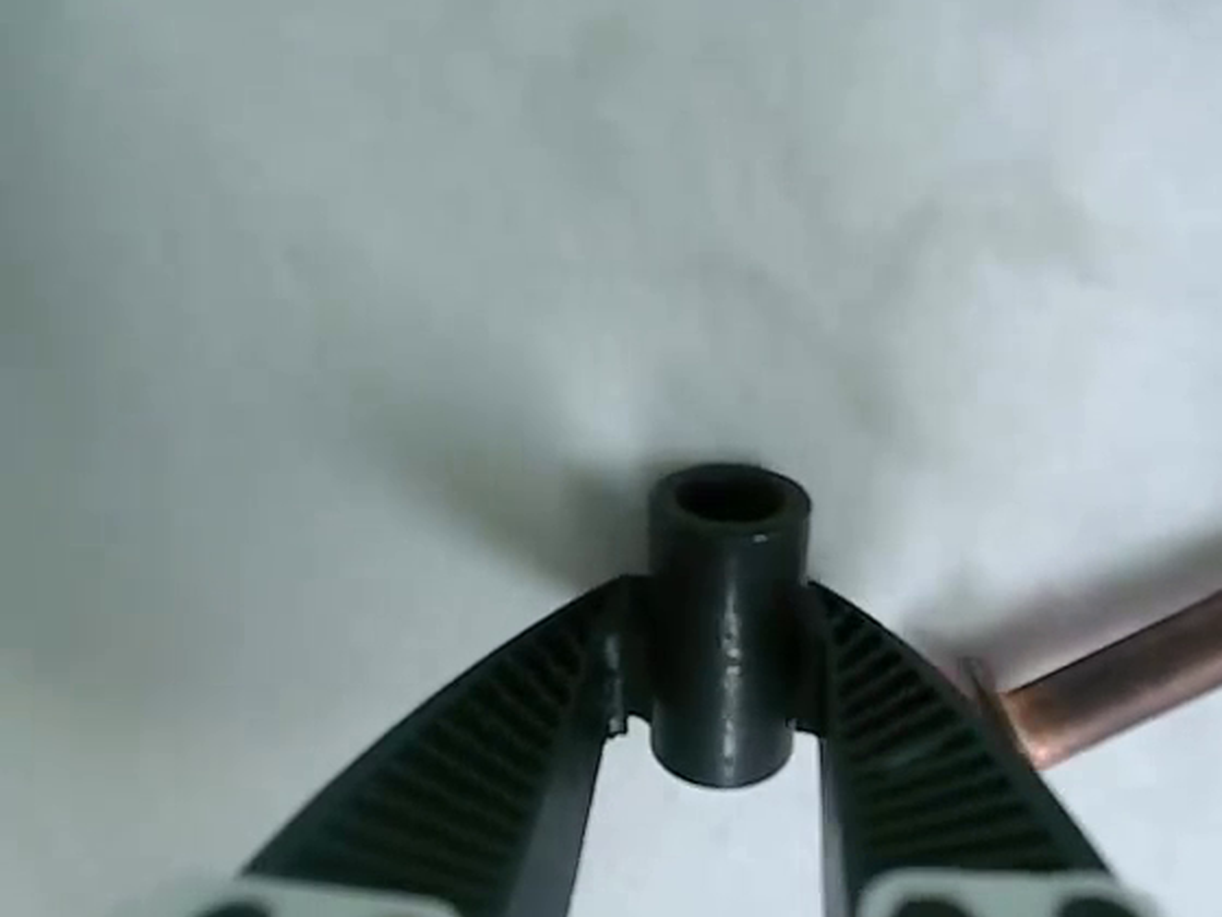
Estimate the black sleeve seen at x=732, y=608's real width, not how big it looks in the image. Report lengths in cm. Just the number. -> 1.7
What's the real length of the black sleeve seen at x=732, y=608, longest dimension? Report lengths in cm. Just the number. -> 4.0
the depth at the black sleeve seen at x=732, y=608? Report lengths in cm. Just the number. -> 10.8
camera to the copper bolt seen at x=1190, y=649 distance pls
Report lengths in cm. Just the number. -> 10.8
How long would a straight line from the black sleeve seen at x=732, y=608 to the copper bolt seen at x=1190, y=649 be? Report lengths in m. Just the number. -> 0.050
